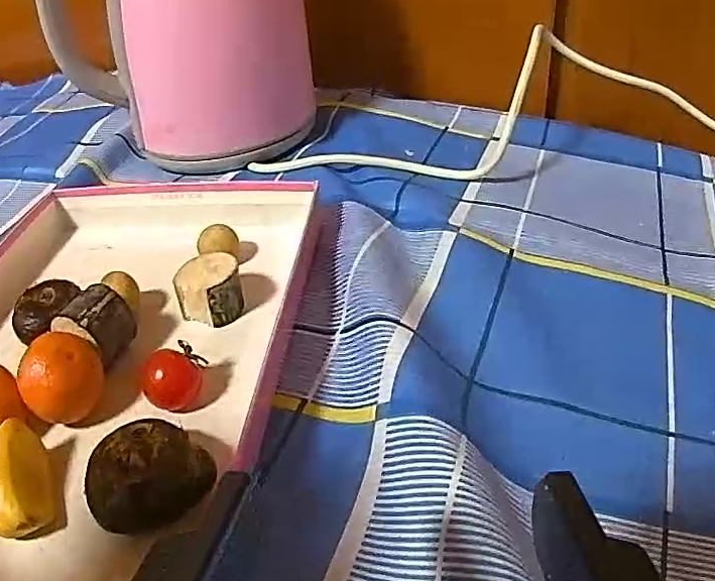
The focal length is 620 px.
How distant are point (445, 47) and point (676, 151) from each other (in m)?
0.219

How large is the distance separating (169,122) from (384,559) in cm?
33.5

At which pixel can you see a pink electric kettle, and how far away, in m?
(207, 8), 0.369 m

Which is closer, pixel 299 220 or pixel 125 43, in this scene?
pixel 299 220

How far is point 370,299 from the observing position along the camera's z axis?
0.288 metres

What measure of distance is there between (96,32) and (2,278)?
1.493 feet

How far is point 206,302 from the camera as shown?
288 mm

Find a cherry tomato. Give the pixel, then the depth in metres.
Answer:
(171, 379), 0.245 metres

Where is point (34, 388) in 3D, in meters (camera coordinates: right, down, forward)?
(-0.135, 0.039, 0.232)

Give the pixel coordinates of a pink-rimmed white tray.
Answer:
(300, 259)

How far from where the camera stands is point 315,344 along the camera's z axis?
0.287 metres

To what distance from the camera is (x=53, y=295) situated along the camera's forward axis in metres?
0.290

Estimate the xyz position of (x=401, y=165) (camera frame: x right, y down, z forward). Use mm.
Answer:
(30, -86, 420)

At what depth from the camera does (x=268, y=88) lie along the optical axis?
0.415 meters

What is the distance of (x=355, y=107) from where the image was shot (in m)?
0.503

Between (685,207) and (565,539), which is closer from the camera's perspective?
(565,539)

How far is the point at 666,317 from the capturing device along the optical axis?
0.304m

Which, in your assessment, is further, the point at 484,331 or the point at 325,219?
the point at 325,219

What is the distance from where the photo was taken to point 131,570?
195 millimetres

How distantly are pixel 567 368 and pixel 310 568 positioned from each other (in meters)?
0.151
